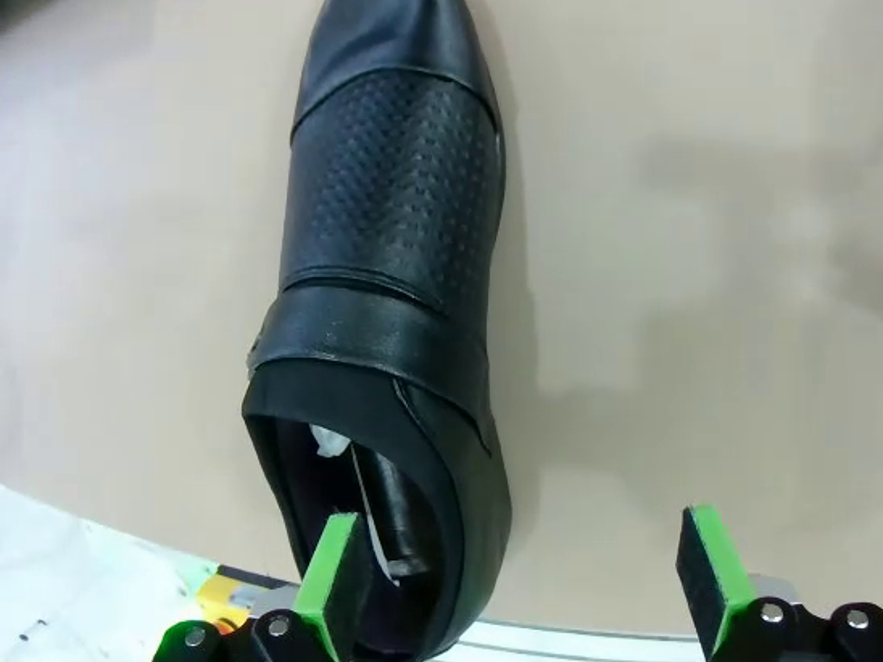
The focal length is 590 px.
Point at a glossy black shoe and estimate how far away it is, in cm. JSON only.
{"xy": [366, 361], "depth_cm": 15.7}
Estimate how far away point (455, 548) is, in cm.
17.0
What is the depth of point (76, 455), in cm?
33.4
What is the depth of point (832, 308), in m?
0.205
